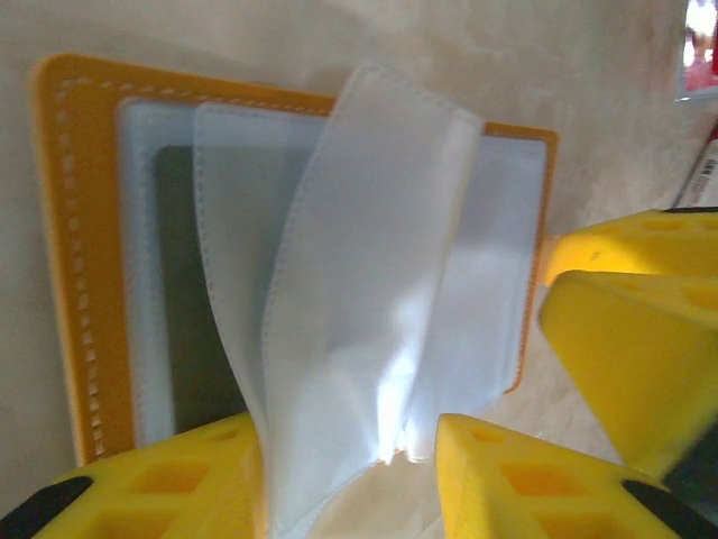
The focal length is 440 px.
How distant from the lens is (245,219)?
3.22 inches

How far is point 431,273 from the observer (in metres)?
0.118

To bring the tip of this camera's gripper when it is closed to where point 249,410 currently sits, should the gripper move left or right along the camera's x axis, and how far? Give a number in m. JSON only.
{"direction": "left", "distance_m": 0.021}

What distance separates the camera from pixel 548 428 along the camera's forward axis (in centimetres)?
24.4

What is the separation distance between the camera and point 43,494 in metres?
0.059

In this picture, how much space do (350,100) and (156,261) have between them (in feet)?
0.172

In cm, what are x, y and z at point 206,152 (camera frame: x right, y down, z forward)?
(-2.4, -2.0, 7.4)

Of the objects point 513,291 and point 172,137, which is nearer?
point 172,137

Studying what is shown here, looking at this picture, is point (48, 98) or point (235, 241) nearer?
point (48, 98)

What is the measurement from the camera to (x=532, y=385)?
0.216m

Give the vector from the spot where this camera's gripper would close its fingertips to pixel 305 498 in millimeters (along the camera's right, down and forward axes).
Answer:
(-11, 18, 8)

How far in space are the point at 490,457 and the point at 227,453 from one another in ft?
0.140

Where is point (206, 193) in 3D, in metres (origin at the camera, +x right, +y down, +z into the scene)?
(-0.025, -0.014, 0.076)

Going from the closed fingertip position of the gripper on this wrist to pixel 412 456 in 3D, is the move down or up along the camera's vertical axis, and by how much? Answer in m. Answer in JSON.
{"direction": "down", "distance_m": 0.026}

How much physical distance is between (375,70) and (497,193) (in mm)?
62

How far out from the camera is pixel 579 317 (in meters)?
0.095

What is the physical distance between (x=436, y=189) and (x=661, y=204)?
0.272 m

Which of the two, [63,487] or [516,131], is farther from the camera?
[516,131]

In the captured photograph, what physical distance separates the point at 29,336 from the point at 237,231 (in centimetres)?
3.7

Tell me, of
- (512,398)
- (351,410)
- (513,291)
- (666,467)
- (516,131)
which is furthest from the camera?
(512,398)

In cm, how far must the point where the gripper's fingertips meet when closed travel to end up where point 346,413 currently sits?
1.3

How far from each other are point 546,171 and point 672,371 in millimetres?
104

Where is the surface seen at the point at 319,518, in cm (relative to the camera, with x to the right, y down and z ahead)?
(-1.0, 7.2, 12.9)

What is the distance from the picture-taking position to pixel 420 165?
109mm

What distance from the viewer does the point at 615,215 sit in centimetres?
24.6

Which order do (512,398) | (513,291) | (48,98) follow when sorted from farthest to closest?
(512,398), (513,291), (48,98)

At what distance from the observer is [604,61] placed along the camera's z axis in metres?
0.194
